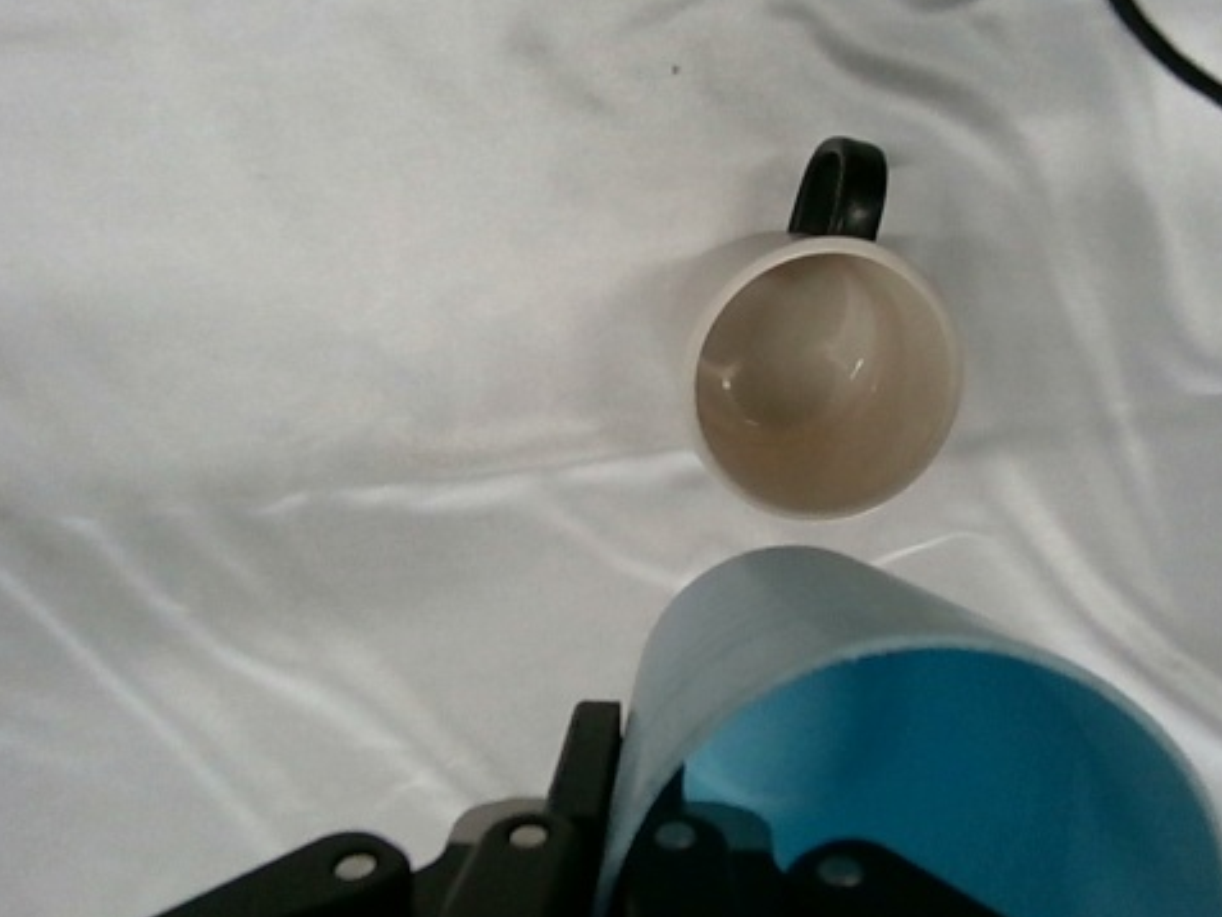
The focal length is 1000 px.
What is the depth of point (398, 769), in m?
0.438
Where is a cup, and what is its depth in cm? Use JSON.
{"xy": [821, 349], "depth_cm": 41.1}
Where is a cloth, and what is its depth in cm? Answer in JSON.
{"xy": [313, 131], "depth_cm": 36.6}
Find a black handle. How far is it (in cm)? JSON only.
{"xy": [844, 185], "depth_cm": 33.3}
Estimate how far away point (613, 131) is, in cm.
37.9
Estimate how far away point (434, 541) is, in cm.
41.3
